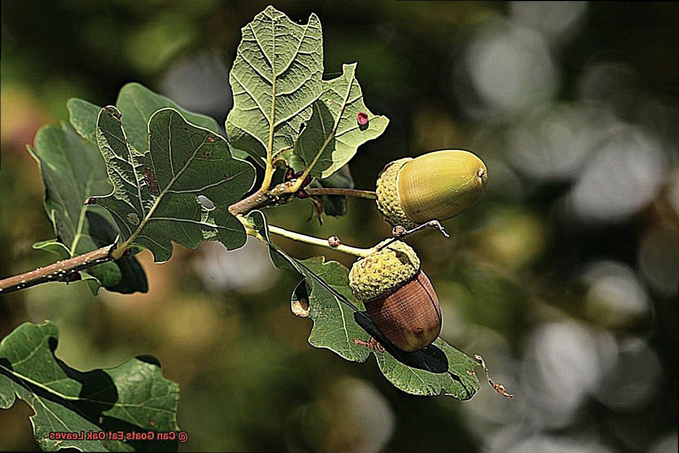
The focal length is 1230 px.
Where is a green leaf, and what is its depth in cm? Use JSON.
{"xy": [360, 329], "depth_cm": 31.2}
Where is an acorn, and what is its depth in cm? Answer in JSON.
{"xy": [398, 295], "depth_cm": 30.8}
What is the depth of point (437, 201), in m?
0.308
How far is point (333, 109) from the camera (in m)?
0.317
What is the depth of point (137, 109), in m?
0.392
